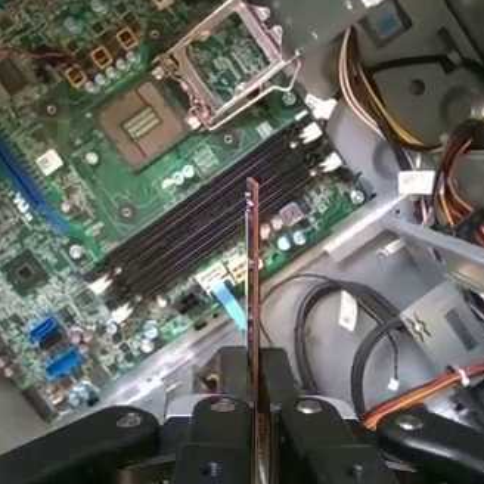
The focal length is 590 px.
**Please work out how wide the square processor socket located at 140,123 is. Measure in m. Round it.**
~0.04 metres

